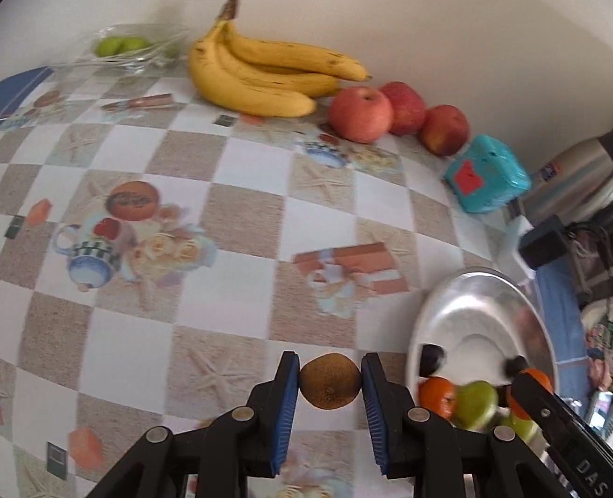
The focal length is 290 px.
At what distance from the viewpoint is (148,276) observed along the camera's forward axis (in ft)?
0.61

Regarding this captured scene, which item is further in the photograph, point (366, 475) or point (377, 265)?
point (377, 265)

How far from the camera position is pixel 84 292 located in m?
0.16

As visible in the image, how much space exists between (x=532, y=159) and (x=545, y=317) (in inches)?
13.85

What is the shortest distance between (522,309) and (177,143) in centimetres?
40.5

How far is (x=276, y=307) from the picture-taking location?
0.20 metres

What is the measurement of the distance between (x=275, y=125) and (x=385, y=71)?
0.21 m

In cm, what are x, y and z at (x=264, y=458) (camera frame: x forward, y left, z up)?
(5.7, 1.1, -5.1)

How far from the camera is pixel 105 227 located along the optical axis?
192 mm

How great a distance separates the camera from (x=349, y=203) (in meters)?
0.27

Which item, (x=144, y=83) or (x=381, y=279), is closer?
(x=381, y=279)

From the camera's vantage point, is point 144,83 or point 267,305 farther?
point 144,83

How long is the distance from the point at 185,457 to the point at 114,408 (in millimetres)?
131

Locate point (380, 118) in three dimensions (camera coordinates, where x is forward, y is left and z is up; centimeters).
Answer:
(28.9, -7.9, 14.7)

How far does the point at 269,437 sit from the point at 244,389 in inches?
4.62

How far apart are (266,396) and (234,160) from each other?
0.728 feet

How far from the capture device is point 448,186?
34.7 cm

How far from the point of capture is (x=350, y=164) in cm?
29.9

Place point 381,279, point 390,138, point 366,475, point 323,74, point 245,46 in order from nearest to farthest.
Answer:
point 366,475, point 381,279, point 245,46, point 323,74, point 390,138

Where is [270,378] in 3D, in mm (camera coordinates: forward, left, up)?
(177, 25, -86)

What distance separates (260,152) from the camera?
0.27 metres

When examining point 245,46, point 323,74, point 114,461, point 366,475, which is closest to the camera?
point 114,461

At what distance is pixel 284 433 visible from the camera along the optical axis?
7.3 centimetres
